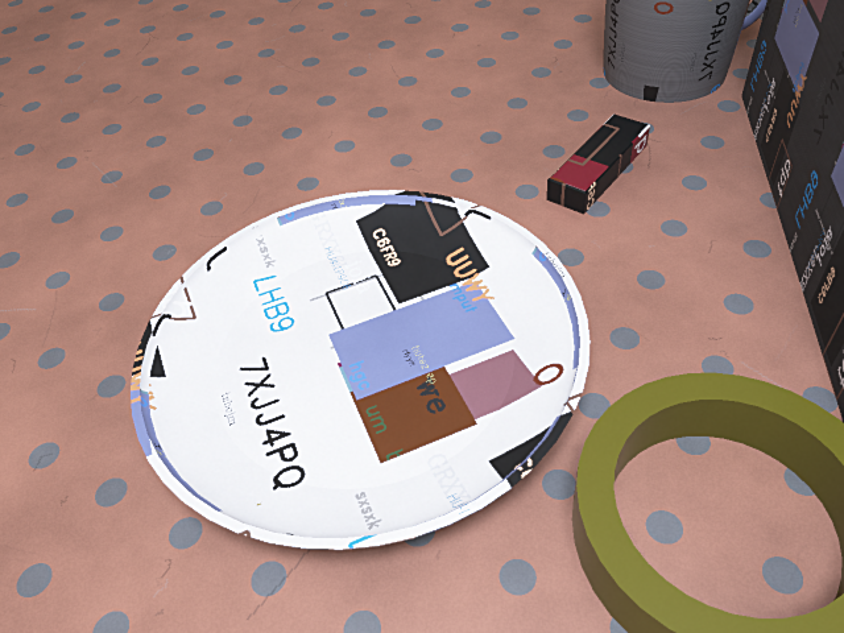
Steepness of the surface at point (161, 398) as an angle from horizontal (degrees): 30 degrees
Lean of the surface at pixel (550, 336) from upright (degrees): 67 degrees
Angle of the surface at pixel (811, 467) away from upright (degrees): 0 degrees
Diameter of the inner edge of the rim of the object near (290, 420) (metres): 0.182 m
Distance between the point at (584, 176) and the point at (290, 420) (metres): 0.189 m
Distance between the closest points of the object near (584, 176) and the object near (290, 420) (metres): 0.039 m
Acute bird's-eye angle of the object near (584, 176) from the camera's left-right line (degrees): 52 degrees
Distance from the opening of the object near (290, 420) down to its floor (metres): 0.014 m
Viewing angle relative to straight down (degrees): 42 degrees
